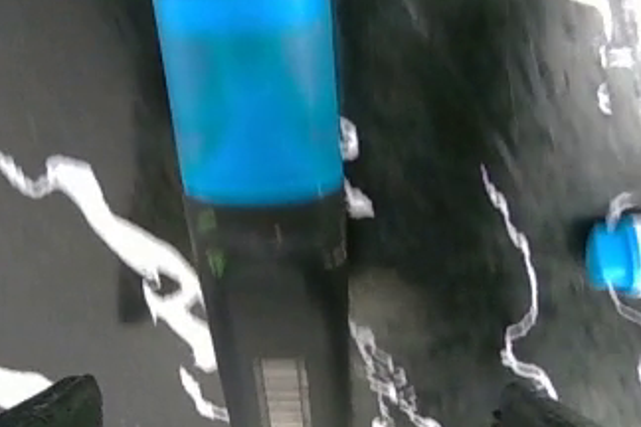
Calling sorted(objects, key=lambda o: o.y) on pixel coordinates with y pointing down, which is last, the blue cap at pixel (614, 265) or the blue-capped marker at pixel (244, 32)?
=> the blue cap
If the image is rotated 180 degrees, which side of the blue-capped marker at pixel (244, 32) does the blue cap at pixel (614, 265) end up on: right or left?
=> left
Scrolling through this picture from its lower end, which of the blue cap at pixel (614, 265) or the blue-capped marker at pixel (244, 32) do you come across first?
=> the blue cap
